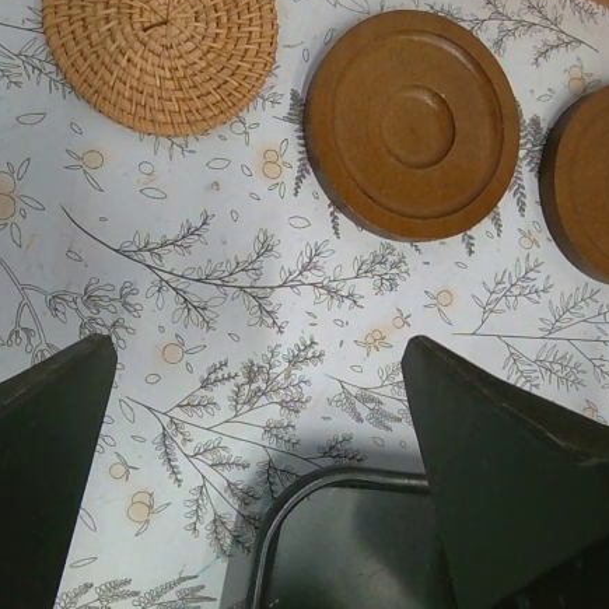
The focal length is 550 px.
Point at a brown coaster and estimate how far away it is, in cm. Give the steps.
Position in the image: (412, 119)
Endpoints: (412, 11), (412, 238)
Size in pixels = 238 - 11 = 227 px
Real size ~ 10.7 cm
Distance = focal length * real size / size in pixels = 550 * 10.7 / 227 = 25.9 cm
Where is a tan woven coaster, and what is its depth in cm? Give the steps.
Position in the image: (160, 24)
Endpoints: (46, 36), (276, 36)
Size in pixels = 276 - 46 = 230 px
Real size ~ 9.7 cm
Distance = focal length * real size / size in pixels = 550 * 9.7 / 230 = 23.2 cm
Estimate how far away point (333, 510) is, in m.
0.253
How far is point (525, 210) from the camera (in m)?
0.281
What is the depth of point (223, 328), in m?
0.242
